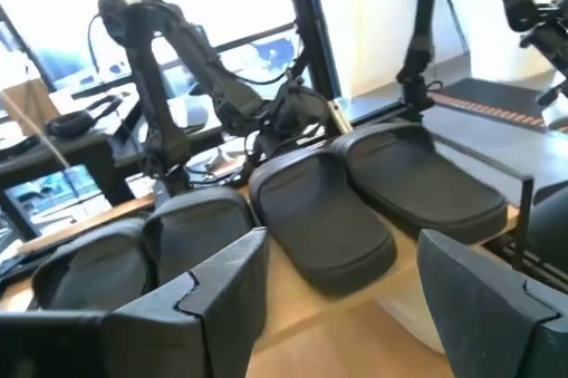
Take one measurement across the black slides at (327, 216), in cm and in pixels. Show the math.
Physical span ≈ 8.1 cm
Opposite edges: (281, 247), (358, 197)
Apparent span = √((358 - 281)² + (247 - 197)²) = 92 px
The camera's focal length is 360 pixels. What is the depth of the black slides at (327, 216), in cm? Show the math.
Depth = focal length × physical span / apparent span = 360 × 8.1 / 92 = 31.7 cm
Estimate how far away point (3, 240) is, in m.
2.502
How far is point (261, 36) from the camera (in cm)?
333.3
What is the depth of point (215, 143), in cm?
103.3
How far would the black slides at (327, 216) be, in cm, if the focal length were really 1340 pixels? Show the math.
Depth = focal length × physical span / apparent span = 1340 × 8.1 / 92 = 118.0 cm
